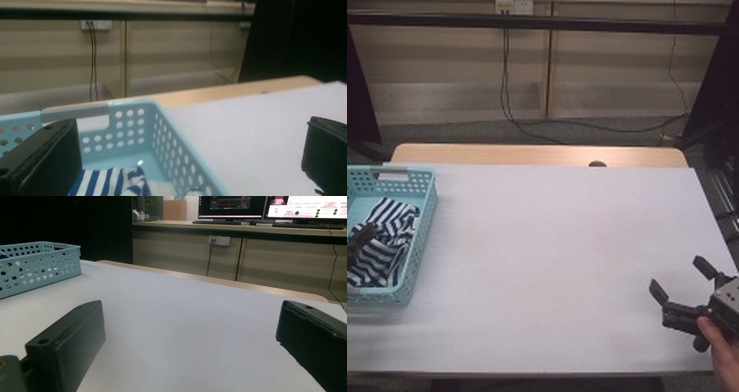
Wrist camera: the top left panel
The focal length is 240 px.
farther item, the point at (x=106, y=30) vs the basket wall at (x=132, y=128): point at (x=106, y=30)
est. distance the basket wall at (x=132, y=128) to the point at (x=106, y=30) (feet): 3.9
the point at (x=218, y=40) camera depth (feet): 5.8
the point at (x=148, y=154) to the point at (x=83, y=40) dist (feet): 3.9
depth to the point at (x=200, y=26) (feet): 5.4
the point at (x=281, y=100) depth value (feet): 1.9
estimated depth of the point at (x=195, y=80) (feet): 6.5
